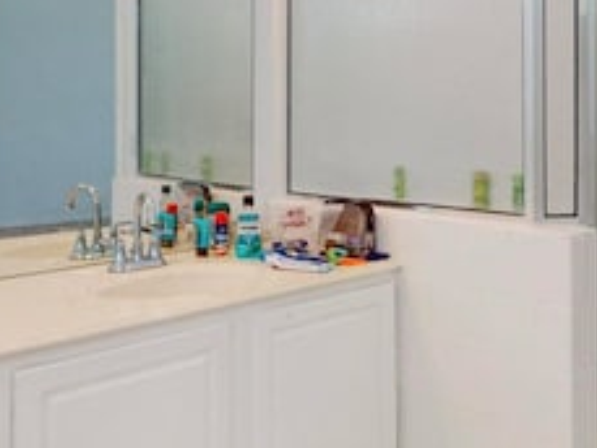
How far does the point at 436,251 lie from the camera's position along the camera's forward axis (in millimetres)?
2212

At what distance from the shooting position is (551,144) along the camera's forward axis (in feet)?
6.70

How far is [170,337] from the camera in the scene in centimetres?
176

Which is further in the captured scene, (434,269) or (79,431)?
(434,269)

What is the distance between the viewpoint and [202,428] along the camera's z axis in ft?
6.03

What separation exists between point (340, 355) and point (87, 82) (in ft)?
3.45

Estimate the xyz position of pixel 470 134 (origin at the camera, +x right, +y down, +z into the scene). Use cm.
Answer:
(50, -27, 224)

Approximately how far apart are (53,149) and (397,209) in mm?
1025

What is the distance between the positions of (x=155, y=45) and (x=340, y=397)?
46.3 inches

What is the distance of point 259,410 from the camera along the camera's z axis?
6.43 ft

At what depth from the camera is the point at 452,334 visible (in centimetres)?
219

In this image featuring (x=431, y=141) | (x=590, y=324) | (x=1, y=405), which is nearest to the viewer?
(x=1, y=405)

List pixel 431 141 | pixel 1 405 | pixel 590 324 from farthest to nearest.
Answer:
pixel 431 141
pixel 590 324
pixel 1 405

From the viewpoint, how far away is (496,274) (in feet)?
6.81

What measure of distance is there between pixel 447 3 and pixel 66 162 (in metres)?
1.20

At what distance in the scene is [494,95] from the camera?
2.16 m

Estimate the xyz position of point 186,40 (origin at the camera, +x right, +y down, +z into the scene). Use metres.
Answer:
(-0.37, -0.61, 2.49)

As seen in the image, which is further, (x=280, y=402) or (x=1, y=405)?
(x=280, y=402)

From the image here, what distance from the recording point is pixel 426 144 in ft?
7.73

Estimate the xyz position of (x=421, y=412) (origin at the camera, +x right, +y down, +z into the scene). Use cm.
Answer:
(35, 52, 230)

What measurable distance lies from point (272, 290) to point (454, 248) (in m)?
0.54

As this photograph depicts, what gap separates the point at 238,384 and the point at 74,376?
442 millimetres

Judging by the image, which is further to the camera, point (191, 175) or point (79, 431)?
point (191, 175)
